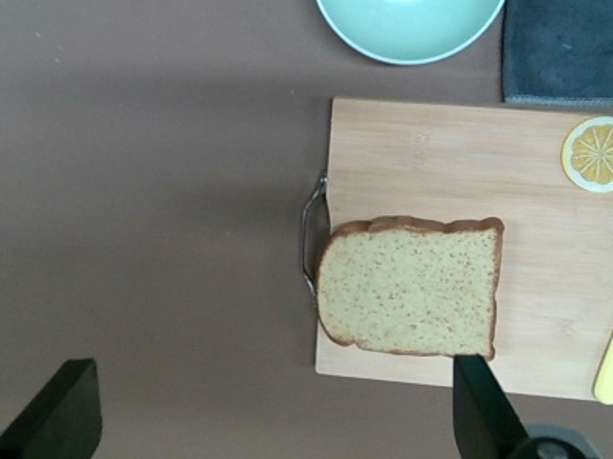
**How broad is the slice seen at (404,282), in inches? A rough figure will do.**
I'd say 5 inches.

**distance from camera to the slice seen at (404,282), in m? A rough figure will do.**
Roughly 0.47 metres from the viewpoint.

